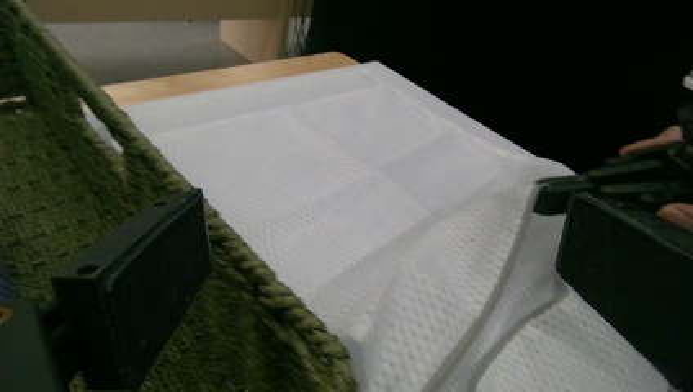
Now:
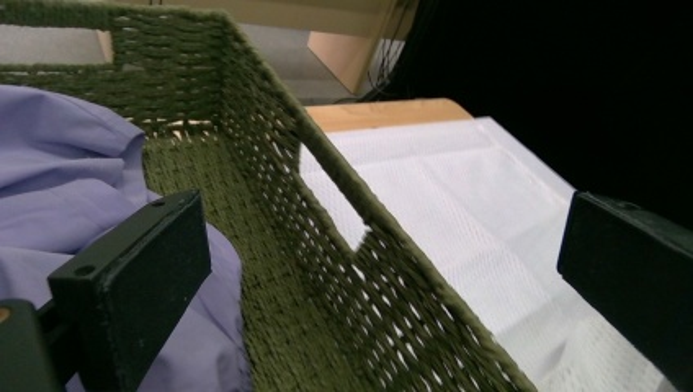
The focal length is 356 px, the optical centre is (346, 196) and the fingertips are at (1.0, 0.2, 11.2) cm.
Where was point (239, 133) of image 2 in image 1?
[46, 103]
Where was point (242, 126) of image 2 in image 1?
[43, 94]
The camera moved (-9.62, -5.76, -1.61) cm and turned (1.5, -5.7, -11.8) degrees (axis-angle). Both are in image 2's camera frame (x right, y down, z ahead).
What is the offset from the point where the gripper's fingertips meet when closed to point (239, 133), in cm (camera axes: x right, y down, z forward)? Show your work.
In image 1: (46, 103)
Lens distortion: small
Corrected for the turn = (46, 103) rotated by (-1.5, 5.7, 11.8) degrees = (126, 68)
Disparity in x = 126 - 239 = -113 px
Pixels from centre = 126 - 346 = -220 px
Depth = (focal length * move right - pixels from centre * move ahead) / disparity = (356 * (-9.62) - (-220) * (-1.61)) / (-113) = (-3424.72 - 354.2) / (-113) = -3778.92 / (-113) = 33.4 cm
Right of the camera = (x - centre x) * depth / focal length = (239 - 346) * 33.4 / 356 = -10.0 cm
Down from the camera = (y - centre y) * depth / focal length = (133 - 196) * 33.4 / 356 = -5.9 cm
From the fingertips = (right, down, depth) - fingertips = (-10.0, -5.9, 33.4) - (1.0, 0.2, 11.2) = (-11.0, -6.1, 22.2) cm
Would the fingertips close on that exact spot? no
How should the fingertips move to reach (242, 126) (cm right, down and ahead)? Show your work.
In image 1: (43, 94)
Lens distortion: small
Corrected for the turn = (43, 94) rotated by (-1.5, 5.7, 11.8) degrees = (125, 59)
Disparity in x = 125 - 242 = -117 px
Pixels from centre = 125 - 346 = -221 px
Depth = (focal length * move right - pixels from centre * move ahead) / disparity = (356 * (-9.62) - (-221) * (-1.61)) / (-117) = (-3424.72 - 355.81) / (-117) = -3780.53 / (-117) = 32.3 cm
Right of the camera = (x - centre x) * depth / focal length = (242 - 346) * 32.3 / 356 = -9.4 cm
Down from the camera = (y - centre y) * depth / focal length = (126 - 196) * 32.3 / 356 = -6.4 cm
From the fingertips = (right, down, depth) - fingertips = (-9.4, -6.4, 32.3) - (1.0, 0.2, 11.2) = (-10.4, -6.6, 21.1) cm
Would the fingertips close on that exact spot? no
